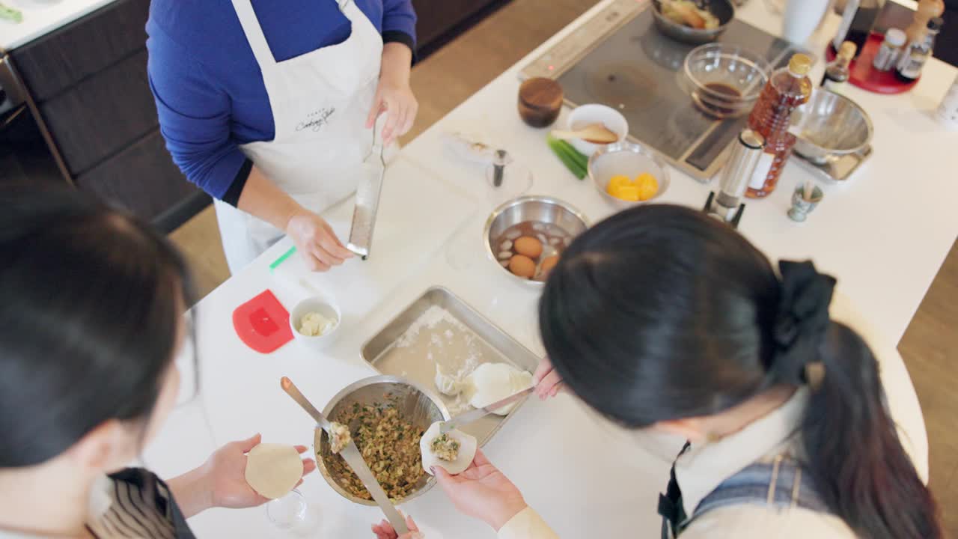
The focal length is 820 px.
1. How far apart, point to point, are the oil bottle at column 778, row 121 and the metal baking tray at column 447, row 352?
Approx. 71 cm.
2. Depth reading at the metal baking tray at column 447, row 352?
Approx. 138 cm.
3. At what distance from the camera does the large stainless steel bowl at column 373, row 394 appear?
Approx. 125 cm.
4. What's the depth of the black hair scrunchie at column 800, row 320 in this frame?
Approx. 82 cm.
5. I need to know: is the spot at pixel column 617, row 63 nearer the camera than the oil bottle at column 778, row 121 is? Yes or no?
No.
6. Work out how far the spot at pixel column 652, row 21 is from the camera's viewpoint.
Approx. 197 cm.
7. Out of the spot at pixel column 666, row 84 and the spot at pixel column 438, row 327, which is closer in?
The spot at pixel column 438, row 327.
